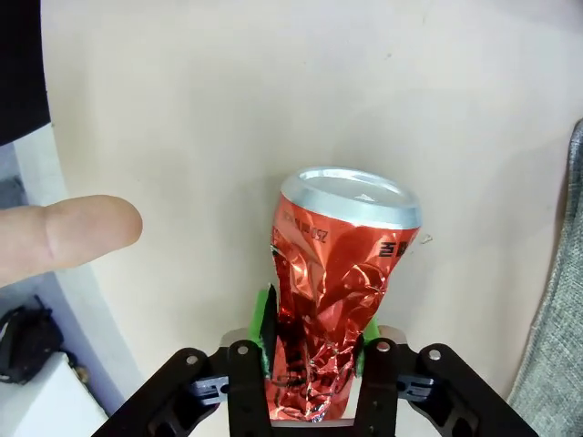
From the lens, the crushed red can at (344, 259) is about 4.0 in away.
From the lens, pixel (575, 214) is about 5.1 in away.
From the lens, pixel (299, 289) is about 4.4 in away.
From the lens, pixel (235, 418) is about 3.1 in away.
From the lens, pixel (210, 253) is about 6.3 in away.
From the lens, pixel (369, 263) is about 4.0 in away.
